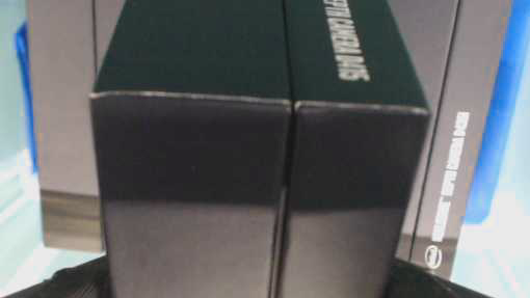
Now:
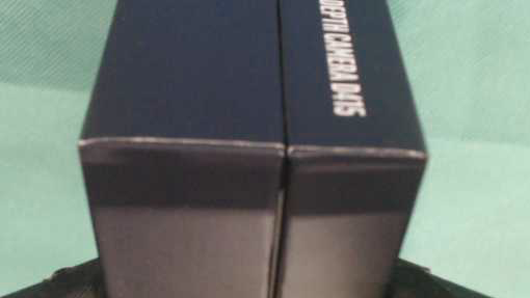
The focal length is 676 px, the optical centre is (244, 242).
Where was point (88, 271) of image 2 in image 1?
on the gripper
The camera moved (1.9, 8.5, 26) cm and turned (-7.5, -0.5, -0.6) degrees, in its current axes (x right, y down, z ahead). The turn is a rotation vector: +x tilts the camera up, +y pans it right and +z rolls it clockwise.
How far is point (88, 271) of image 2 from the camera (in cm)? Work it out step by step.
Match in image 1: it moves with the camera, so can't triangulate
Estimated depth ≈ 13.2 cm
